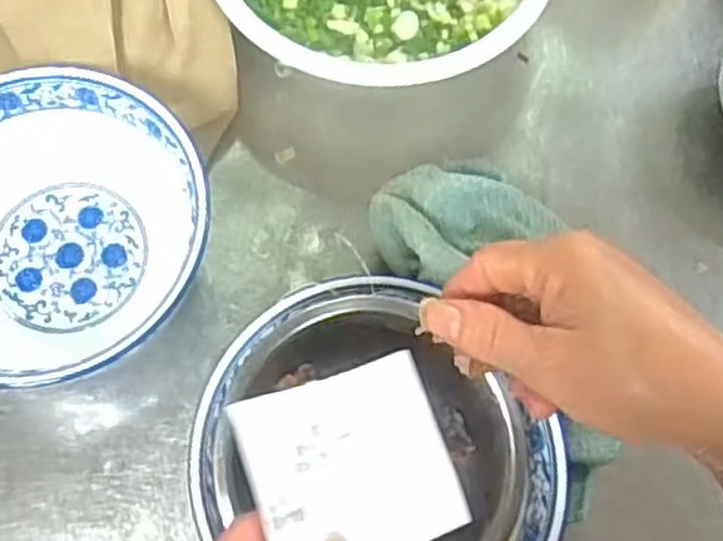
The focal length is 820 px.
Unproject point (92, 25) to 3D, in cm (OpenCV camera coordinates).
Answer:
(-15.8, -14.4, 47.0)

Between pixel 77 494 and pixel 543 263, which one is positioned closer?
pixel 543 263

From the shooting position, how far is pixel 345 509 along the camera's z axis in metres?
0.32

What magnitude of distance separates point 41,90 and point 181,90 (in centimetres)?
8.2

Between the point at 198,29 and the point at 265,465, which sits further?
the point at 198,29

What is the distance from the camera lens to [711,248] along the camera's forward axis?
0.52 meters

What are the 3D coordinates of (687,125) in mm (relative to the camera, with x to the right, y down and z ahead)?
(213, -95, 541)

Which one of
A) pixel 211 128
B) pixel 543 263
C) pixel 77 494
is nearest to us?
pixel 543 263

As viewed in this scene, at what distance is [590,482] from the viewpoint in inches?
18.05

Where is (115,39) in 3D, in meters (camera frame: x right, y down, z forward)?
(-0.149, -0.140, 0.485)

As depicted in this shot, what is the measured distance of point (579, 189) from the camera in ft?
1.72

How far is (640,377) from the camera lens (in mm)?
283

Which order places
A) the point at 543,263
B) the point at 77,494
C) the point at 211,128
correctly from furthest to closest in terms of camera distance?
the point at 211,128, the point at 77,494, the point at 543,263

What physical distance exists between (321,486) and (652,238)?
0.972ft

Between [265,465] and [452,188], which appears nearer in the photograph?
[265,465]

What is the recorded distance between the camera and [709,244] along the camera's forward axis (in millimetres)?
516

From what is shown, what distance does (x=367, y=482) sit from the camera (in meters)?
0.32

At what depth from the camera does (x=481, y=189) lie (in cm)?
46.2

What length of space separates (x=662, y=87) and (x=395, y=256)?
23.7cm

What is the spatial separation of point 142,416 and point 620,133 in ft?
1.13

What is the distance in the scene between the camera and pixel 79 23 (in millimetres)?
467

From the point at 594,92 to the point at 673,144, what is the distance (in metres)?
0.06

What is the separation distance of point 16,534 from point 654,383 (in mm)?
340
